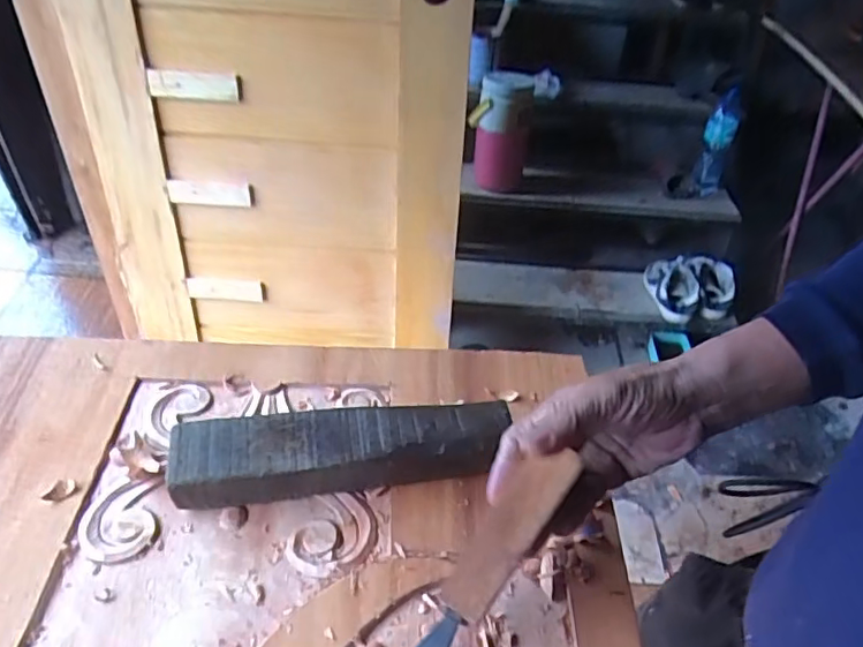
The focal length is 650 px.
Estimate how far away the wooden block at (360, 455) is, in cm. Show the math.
Endpoints: (166, 468), (501, 437)
True size ~ 26.3 cm
Size in the image = sqrt((501 - 166)**2 + (468 - 437)**2) = 336 px
Depth = focal length * true size / size in the image = 650 * 26.3 / 336 = 50.9 cm
